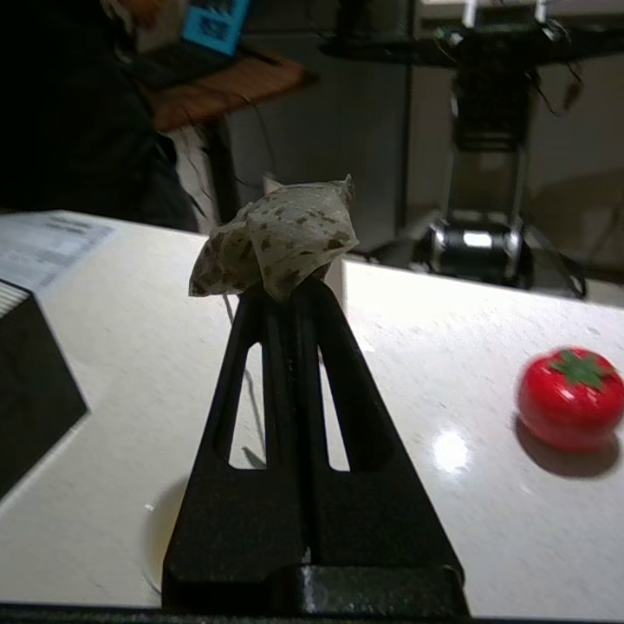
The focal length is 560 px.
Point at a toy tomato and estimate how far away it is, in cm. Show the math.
Pixel: (571, 384)
Edge pixels: (553, 445), (590, 352)
Size in the image = sqrt((590 - 553)^2 + (445 - 352)^2) = 100 px
Real size: about 7.6 cm
Distance from the camera = focal length * real size / size in the image = 560 * 7.6 / 100 = 42.6 cm
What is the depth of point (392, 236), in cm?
169.8
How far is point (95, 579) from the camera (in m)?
0.425
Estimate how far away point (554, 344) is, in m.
0.511
